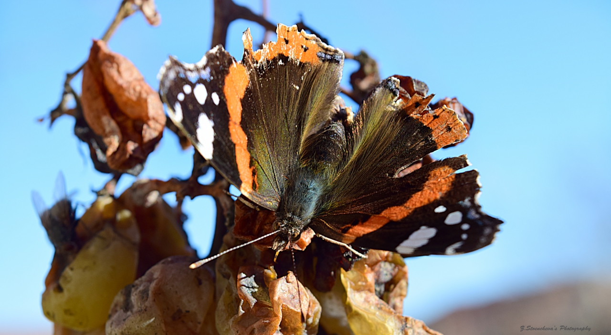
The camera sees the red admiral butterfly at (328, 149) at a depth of 94 millimetres.
